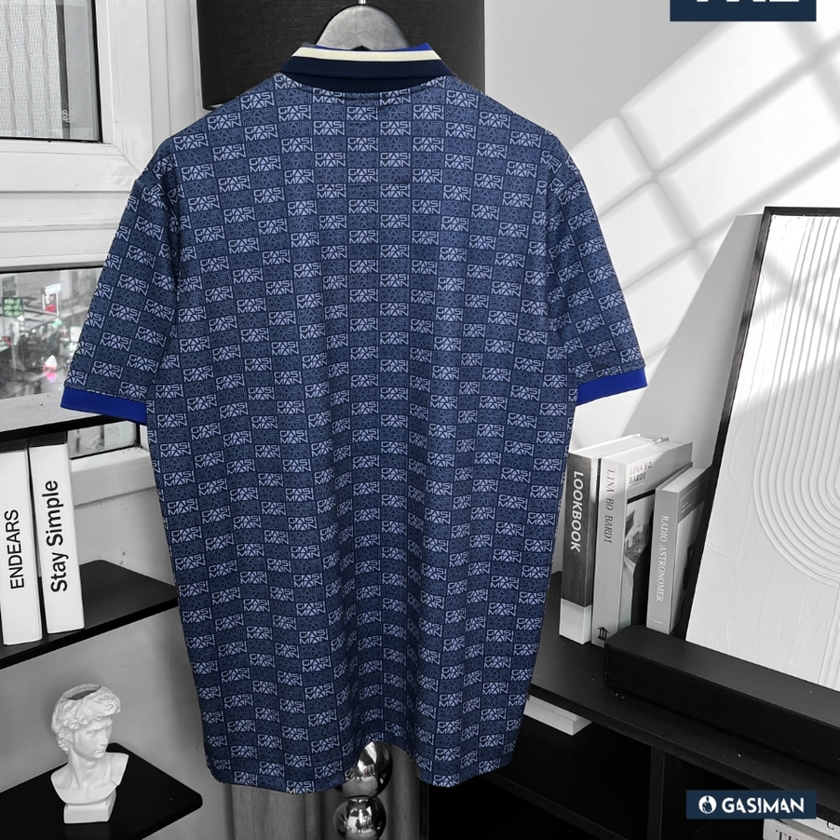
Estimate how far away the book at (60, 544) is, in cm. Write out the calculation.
Opposite edges: (46, 435), (65, 630)
Physical span ≈ 27.8 cm
Apparent span = √((65 - 46)² + (630 - 435)²) = 196 px
Focal length ≈ 950 px
Depth = focal length · physical span / apparent span = 950 · 27.8 / 196 = 134.7 cm
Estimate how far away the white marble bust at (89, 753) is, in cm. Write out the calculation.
Opposite edges: (89, 683), (89, 822)
Physical span ≈ 20.7 cm
Apparent span = 822 - 683 = 139 px
Depth = focal length · physical span / apparent span = 950 · 20.7 / 139 = 141.5 cm
